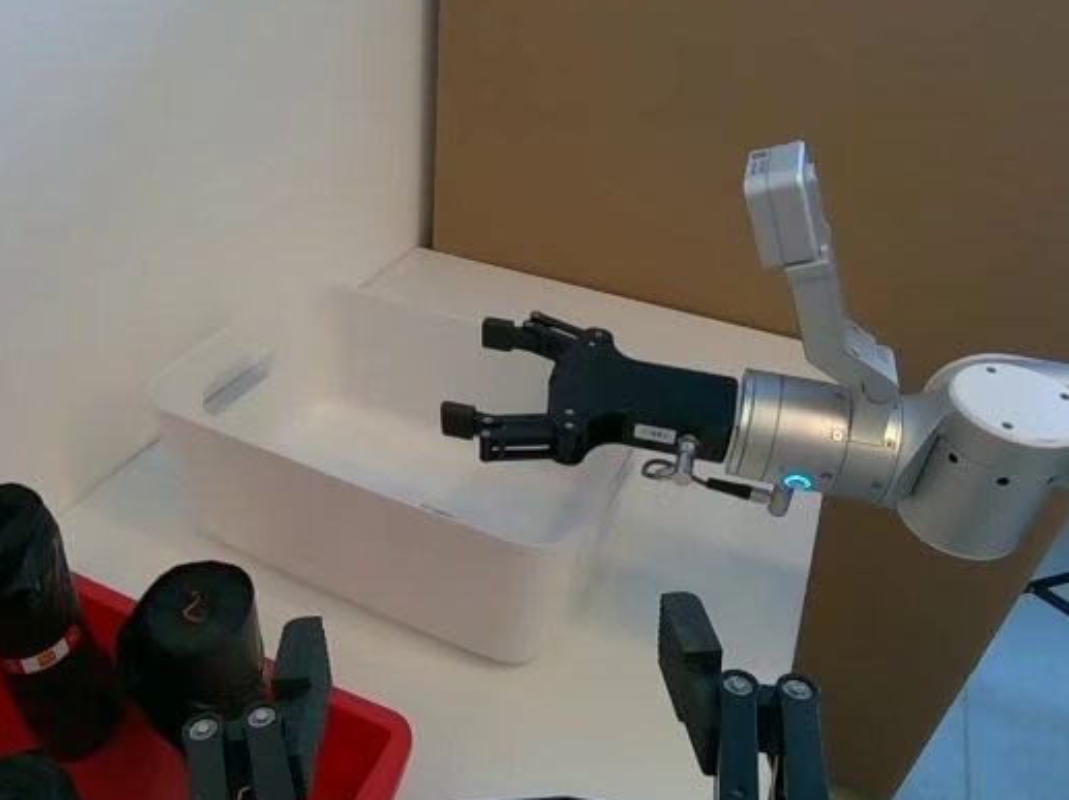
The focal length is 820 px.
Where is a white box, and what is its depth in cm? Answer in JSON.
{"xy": [298, 418], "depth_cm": 66.9}
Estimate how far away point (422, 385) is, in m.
0.646
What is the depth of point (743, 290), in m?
0.833
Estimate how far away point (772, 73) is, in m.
0.735
